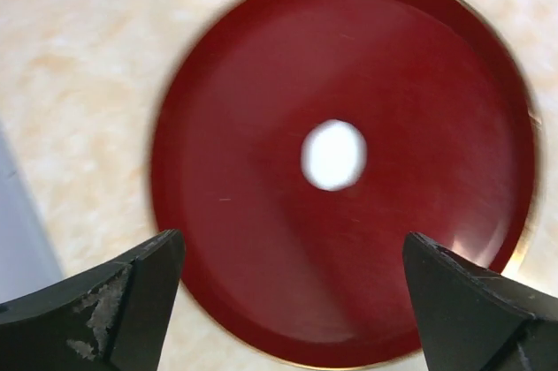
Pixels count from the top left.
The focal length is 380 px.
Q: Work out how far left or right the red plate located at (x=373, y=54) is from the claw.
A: Right 65 mm
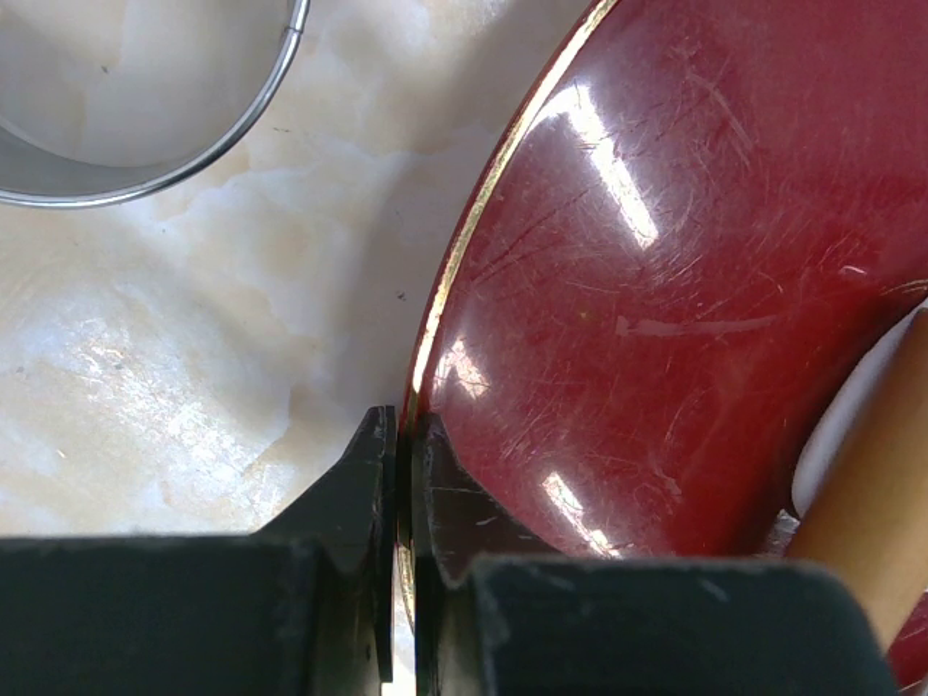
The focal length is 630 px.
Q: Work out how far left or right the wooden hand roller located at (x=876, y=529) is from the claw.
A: Right 118 mm
